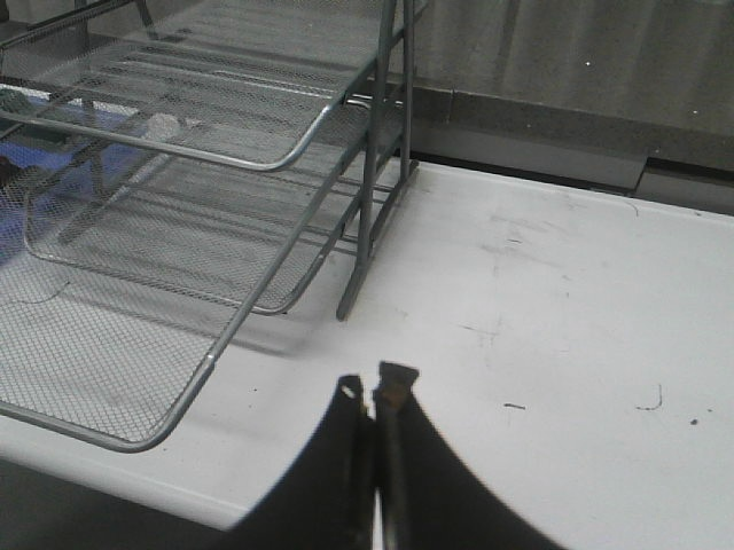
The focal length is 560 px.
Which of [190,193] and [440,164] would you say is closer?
[190,193]

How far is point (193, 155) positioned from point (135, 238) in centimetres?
20.8

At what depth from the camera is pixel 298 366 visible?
17.20 inches

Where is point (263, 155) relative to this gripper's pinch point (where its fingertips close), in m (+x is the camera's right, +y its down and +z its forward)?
(-0.068, -0.101, 0.249)

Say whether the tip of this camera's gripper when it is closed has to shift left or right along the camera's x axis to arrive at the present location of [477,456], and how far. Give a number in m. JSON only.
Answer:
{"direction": "right", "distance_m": 0.074}

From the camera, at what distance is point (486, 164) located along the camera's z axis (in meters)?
0.689

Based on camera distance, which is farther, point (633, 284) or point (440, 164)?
point (440, 164)

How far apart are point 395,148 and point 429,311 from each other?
0.614 ft

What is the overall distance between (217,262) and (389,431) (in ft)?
1.489

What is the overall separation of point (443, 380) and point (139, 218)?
34.3cm

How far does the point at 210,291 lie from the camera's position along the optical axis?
0.441 m

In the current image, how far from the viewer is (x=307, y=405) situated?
40.9cm

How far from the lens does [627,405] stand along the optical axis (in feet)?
1.390

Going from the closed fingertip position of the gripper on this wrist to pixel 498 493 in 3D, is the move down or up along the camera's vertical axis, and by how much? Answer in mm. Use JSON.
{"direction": "down", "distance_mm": 116}

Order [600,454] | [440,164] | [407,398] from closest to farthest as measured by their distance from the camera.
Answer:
[407,398], [600,454], [440,164]

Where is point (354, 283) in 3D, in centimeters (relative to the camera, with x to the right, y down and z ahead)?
(-0.8, 1.9, 50.1)

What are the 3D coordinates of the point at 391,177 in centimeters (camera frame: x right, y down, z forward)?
(3.1, -9.5, 63.0)

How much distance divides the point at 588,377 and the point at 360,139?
0.848 feet

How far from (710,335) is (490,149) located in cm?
30.8

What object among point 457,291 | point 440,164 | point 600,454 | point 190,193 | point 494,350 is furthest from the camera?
point 440,164

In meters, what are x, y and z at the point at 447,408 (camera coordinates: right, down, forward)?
(0.062, 0.107, 0.413)

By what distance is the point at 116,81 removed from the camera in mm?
456

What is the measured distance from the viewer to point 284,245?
0.354 m

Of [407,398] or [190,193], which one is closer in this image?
[407,398]

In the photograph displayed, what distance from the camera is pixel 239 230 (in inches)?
21.93

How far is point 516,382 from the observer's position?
436 mm

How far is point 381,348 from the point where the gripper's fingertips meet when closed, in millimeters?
341
